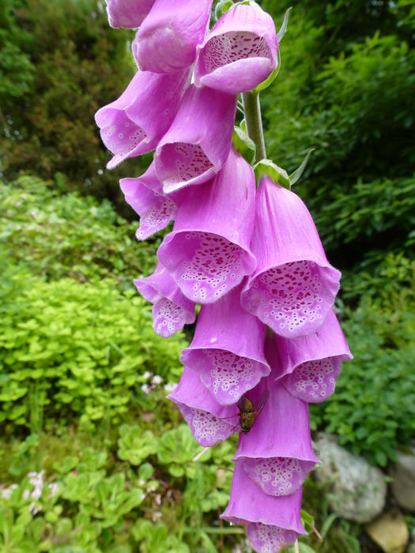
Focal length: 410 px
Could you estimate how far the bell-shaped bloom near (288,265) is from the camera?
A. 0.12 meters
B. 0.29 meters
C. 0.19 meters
A. 0.12 meters
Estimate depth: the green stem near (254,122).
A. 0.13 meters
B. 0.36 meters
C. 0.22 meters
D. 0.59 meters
A. 0.13 meters
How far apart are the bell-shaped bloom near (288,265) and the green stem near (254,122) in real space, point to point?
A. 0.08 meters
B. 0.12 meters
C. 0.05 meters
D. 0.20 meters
C. 0.05 meters
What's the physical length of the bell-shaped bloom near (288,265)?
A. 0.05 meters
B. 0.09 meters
A. 0.05 meters
